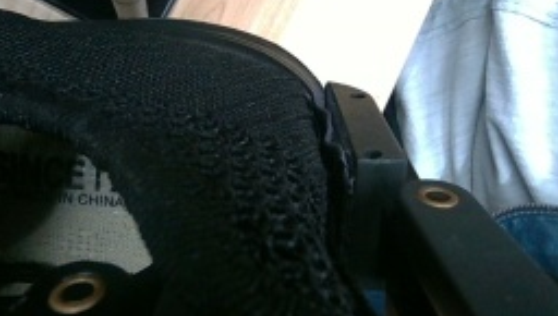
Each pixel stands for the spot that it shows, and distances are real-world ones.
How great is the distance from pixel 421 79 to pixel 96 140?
13.46 inches

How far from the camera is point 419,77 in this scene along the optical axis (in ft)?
1.25

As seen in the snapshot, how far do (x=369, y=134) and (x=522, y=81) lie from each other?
0.29 m

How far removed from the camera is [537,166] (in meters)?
0.34

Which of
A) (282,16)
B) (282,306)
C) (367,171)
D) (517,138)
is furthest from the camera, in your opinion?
(517,138)

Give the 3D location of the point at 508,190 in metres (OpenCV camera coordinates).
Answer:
(0.168, 0.024, 0.347)

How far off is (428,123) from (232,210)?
1.104 feet

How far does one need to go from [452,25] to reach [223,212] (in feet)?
1.18

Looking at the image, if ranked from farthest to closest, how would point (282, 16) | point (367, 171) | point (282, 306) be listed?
1. point (282, 16)
2. point (367, 171)
3. point (282, 306)

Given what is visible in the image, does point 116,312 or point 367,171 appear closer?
point 116,312

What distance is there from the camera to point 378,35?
31.3 cm

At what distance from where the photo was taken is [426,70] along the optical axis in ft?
1.25

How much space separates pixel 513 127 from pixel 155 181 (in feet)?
1.06

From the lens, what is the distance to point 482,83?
35.8 centimetres

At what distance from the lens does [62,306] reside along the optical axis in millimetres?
63

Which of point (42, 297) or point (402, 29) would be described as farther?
point (402, 29)

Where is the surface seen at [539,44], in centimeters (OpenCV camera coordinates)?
(18.9, -8.2, 33.8)

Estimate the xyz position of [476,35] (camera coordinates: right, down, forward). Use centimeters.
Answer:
(15.3, -9.5, 36.2)

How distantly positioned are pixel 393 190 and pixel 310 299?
0.03 metres

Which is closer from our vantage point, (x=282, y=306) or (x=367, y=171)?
(x=282, y=306)

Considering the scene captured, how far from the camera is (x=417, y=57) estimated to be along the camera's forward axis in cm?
38.0

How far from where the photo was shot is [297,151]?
90mm

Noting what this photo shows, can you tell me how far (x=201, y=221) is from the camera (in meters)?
0.07
